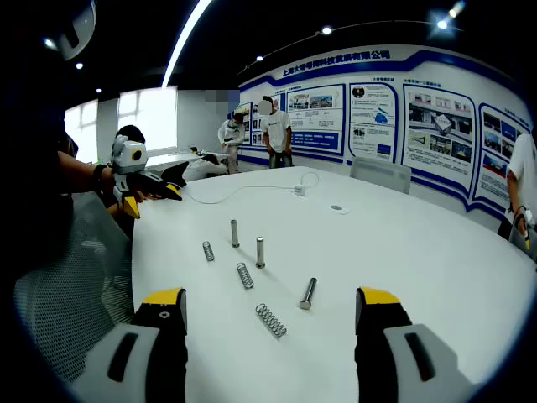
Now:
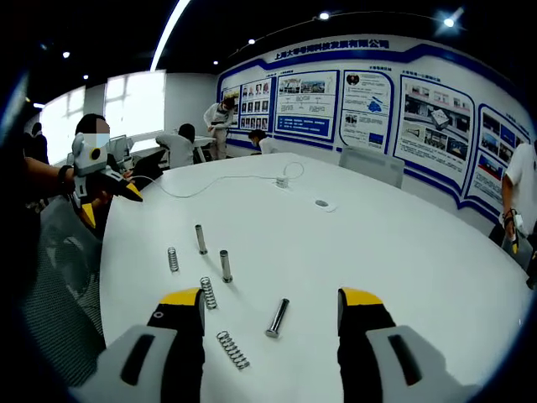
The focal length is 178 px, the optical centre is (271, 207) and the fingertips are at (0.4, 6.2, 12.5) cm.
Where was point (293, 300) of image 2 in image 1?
[319, 280]
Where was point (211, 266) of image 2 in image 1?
[243, 256]
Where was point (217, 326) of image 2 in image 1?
[255, 300]
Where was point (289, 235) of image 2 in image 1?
[310, 232]
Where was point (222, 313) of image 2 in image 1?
[258, 291]
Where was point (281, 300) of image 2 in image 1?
[310, 279]
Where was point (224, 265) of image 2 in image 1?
[259, 252]
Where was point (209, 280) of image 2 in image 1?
[245, 266]
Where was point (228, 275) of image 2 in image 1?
[262, 262]
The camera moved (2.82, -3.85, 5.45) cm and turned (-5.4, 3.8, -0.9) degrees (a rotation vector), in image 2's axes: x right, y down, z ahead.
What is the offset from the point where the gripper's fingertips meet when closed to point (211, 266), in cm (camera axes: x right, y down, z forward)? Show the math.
Same point in image 1: (243, 256)
Lens distortion: too large to triangulate
Depth: about 27.6 cm
Right of the camera: about -10.3 cm
Down from the camera: about 10.0 cm
From the fingertips = (right, down, depth) - fingertips = (-10.3, 10.0, 27.6) - (0.4, 6.2, 12.5) = (-10.7, 3.8, 15.1) cm
Between the fingers? no
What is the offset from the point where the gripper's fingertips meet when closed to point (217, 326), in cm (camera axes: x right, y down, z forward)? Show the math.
Same point in image 1: (255, 300)
Lens distortion: too large to triangulate
Depth: about 18.2 cm
Right of the camera: about -6.9 cm
Down from the camera: about 15.2 cm
From the fingertips = (right, down, depth) - fingertips = (-6.9, 15.2, 18.2) - (0.4, 6.2, 12.5) = (-7.3, 9.0, 5.7) cm
Between the fingers? no
